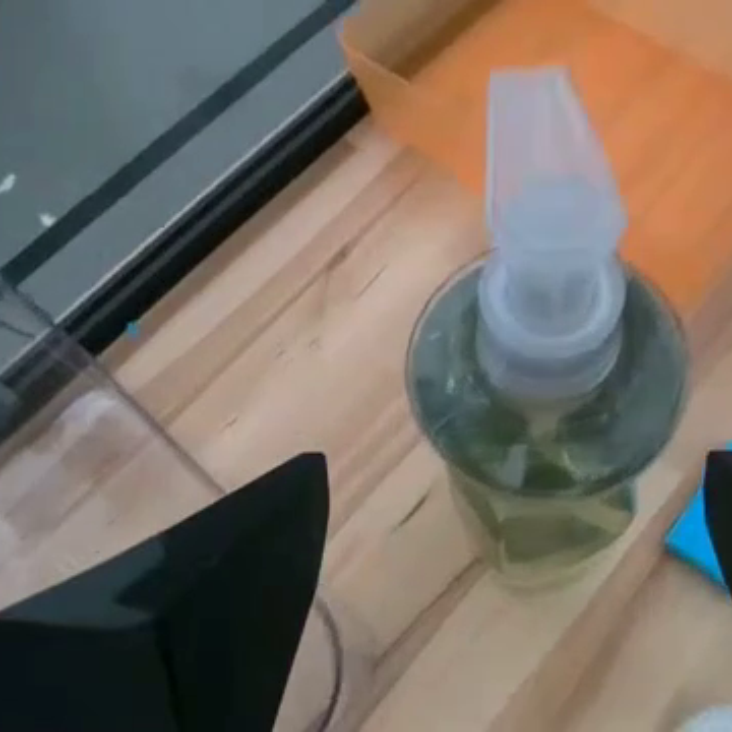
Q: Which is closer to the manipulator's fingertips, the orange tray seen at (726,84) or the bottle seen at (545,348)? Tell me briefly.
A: Closest is the bottle.
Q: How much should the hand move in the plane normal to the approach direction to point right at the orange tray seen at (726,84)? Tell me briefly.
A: Move the gripper 0.157 m right and 0.085 m up.
